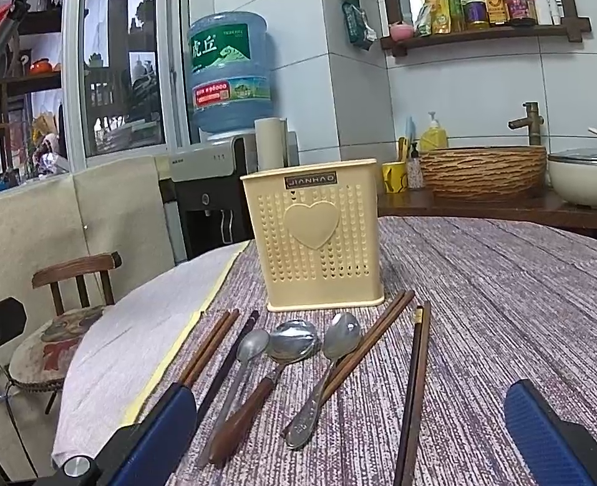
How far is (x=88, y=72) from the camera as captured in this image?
1.045m

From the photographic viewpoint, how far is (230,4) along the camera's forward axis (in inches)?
49.37

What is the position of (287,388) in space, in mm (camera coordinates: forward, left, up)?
(282, 10, -111)

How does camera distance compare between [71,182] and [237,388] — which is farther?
[71,182]

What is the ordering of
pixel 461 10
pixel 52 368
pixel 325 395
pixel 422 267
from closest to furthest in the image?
1. pixel 325 395
2. pixel 422 267
3. pixel 52 368
4. pixel 461 10

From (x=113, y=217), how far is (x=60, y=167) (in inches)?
9.67

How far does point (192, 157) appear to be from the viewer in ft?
3.671

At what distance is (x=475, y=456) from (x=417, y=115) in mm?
1362

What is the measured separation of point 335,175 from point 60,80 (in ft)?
3.879

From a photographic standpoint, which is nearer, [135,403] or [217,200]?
[135,403]

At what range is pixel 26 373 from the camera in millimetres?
583

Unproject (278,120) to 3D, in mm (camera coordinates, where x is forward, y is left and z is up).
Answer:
(1011, 60, 333)

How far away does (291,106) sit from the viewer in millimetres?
1206

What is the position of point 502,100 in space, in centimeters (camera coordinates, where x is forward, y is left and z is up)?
(113.2, -68.6, 51.3)

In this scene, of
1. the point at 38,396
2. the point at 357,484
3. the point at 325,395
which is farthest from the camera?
the point at 38,396

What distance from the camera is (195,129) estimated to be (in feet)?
4.351

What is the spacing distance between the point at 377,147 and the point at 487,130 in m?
0.403

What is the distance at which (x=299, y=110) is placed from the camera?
3.903 ft

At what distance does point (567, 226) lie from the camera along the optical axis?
0.725 meters

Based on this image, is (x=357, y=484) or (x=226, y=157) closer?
(x=357, y=484)

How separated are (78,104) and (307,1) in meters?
0.771

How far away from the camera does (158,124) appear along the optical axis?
4.115 ft

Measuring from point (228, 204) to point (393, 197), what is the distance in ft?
1.718
